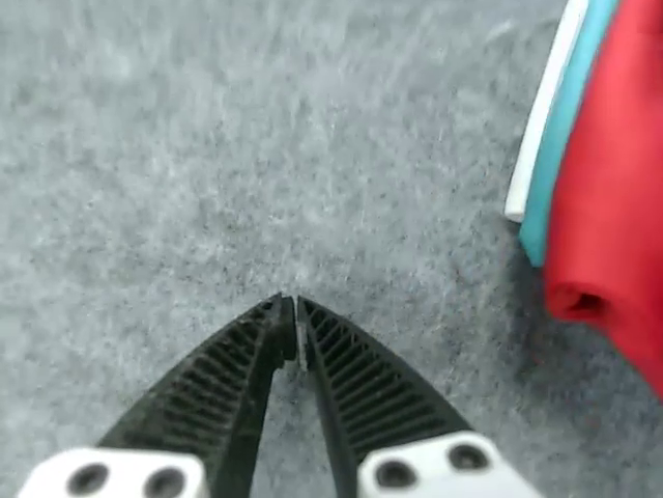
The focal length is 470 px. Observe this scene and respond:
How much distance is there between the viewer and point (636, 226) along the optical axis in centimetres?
10.8

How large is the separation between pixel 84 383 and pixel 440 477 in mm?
102

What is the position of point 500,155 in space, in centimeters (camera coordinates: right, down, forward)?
(5.7, -2.8, 15.3)

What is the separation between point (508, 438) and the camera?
0.15 meters

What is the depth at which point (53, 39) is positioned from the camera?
132 mm

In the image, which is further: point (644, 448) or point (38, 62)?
point (644, 448)

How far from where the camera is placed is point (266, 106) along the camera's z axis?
0.14 meters

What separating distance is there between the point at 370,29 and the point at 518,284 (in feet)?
0.31

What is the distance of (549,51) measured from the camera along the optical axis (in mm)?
158

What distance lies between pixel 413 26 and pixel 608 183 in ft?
0.25

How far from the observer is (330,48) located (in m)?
0.14

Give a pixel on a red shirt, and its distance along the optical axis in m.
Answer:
(611, 198), 0.111 m

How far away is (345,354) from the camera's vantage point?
0.11 meters

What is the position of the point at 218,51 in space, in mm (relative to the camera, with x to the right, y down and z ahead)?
(-32, -56, 139)

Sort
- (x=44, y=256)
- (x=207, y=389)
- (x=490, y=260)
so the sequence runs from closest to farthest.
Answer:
(x=207, y=389), (x=44, y=256), (x=490, y=260)

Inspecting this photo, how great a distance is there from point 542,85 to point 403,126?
0.05 m

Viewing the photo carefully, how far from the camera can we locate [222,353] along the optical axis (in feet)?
0.34
